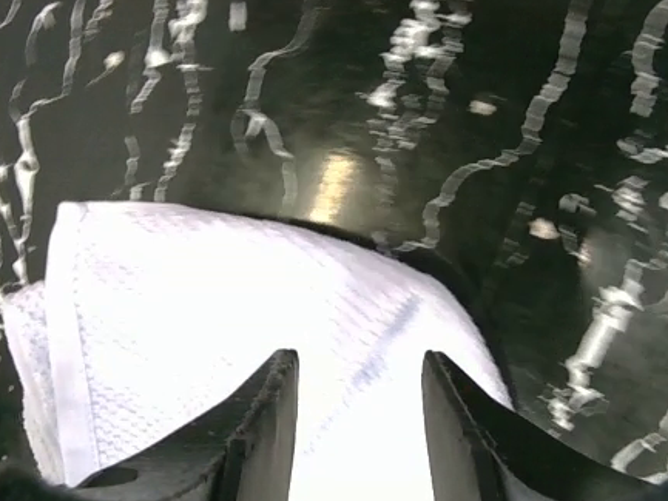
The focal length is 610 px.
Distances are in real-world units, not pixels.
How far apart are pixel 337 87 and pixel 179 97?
0.07m

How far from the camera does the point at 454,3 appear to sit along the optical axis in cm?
21.6

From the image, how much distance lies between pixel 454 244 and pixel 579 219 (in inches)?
1.77

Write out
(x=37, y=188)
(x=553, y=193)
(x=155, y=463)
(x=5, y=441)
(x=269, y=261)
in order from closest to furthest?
(x=155, y=463), (x=553, y=193), (x=269, y=261), (x=37, y=188), (x=5, y=441)

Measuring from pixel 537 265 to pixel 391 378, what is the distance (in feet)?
0.22

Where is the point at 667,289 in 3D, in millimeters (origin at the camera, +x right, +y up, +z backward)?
(115, -13, -202)

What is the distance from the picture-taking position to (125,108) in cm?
26.3

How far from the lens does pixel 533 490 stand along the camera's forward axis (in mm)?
63

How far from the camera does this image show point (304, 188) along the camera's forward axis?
241 millimetres

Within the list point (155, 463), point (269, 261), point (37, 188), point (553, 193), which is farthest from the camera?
point (37, 188)

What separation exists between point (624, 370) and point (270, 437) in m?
0.16

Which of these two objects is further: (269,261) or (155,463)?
(269,261)

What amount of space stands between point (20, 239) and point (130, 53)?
103 mm

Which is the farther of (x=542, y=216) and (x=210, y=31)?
(x=210, y=31)

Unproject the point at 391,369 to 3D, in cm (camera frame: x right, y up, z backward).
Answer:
(2.1, -4.5, -22.4)

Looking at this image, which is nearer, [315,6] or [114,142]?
[315,6]

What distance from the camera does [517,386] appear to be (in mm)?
222

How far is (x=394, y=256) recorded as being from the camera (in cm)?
23.2

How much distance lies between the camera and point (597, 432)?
0.21 metres

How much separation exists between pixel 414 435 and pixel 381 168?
102mm

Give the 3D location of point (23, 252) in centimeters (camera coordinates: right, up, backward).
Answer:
(-14.5, -0.1, -28.9)

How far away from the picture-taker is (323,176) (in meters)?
0.24

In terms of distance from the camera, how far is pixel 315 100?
23.6 centimetres
